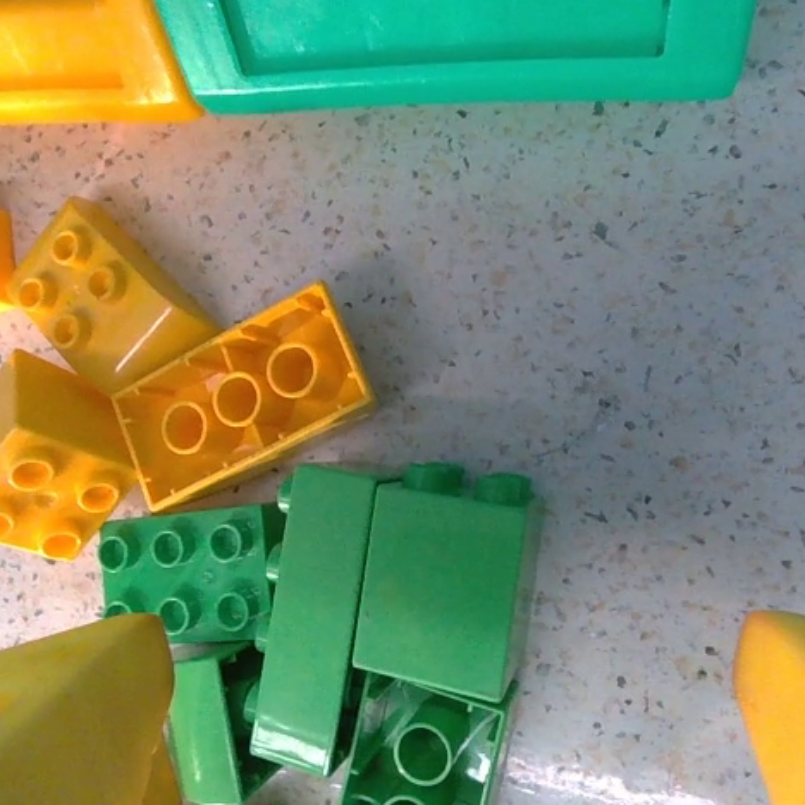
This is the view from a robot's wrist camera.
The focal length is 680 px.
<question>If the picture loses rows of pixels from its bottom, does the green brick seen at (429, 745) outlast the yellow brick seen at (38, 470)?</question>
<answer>no</answer>
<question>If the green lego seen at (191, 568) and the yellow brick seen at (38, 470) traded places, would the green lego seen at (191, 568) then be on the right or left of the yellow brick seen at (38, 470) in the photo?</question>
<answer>left</answer>
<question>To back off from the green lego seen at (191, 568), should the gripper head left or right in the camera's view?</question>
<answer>right</answer>
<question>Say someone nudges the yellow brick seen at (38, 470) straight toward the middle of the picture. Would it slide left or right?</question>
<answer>right</answer>
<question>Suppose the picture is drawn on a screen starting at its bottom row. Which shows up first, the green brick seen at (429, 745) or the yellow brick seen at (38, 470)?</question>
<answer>the green brick</answer>
